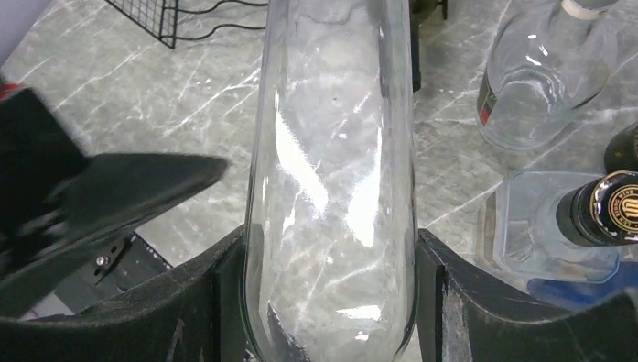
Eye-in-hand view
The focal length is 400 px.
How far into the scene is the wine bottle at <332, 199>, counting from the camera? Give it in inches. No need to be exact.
5 in

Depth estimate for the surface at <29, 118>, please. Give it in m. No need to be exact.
0.17 m

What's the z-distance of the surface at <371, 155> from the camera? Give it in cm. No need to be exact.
12 cm

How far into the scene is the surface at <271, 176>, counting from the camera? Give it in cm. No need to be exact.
13 cm

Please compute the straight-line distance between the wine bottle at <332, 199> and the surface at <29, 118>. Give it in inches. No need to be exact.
5 in

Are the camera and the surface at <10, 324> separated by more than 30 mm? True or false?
true

